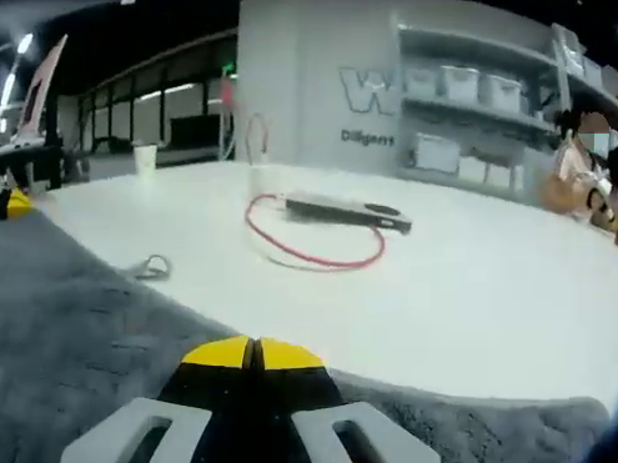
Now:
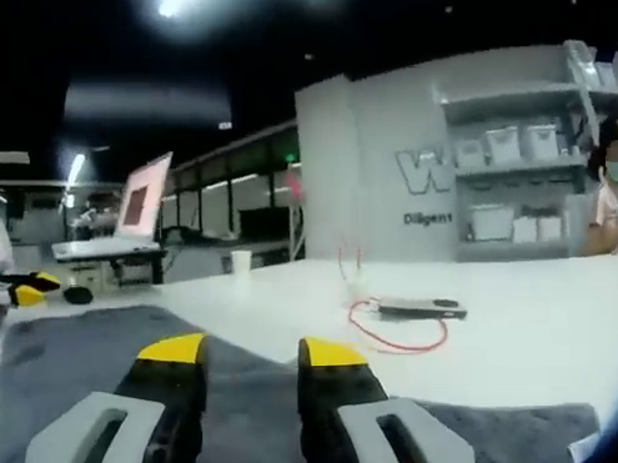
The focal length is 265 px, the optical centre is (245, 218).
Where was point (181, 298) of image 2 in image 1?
[70, 200]
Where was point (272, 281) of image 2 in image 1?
[177, 181]
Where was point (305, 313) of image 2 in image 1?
[200, 214]
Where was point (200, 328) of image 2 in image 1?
[67, 229]
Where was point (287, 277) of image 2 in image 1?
[194, 177]
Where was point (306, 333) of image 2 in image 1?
[190, 237]
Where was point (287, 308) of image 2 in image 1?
[181, 208]
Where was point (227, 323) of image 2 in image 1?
[101, 223]
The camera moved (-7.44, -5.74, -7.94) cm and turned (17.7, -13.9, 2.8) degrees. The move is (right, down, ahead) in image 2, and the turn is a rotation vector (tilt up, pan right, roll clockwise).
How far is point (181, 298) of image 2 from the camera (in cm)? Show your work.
In image 1: (70, 200)
Lens distortion: too large to triangulate
Estimated depth ≈ 53.5 cm
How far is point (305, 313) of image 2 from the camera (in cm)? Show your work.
In image 1: (200, 214)
Lens distortion: too large to triangulate
Estimated depth ≈ 41.8 cm
